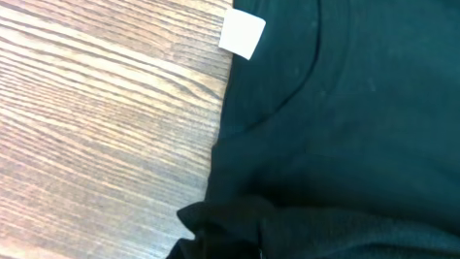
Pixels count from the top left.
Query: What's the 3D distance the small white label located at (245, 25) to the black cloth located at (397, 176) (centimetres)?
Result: 14.8
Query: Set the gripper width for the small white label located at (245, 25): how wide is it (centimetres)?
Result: 2.5
